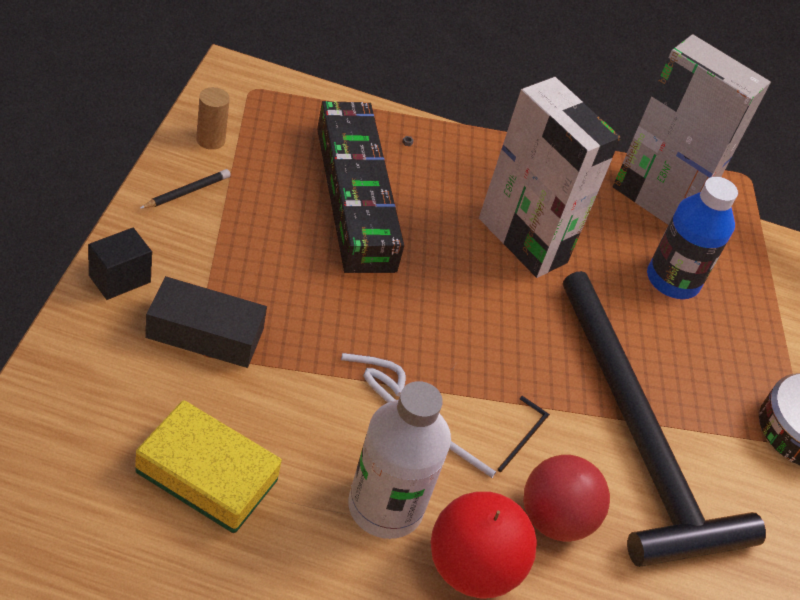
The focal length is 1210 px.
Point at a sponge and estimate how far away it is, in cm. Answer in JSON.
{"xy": [207, 466], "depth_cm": 90.5}
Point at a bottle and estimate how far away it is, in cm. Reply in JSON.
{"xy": [400, 462], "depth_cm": 85.3}
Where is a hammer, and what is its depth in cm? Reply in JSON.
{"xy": [656, 453], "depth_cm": 99.7}
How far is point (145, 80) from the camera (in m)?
2.26
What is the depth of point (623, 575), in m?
0.94
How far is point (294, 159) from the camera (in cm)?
118.2
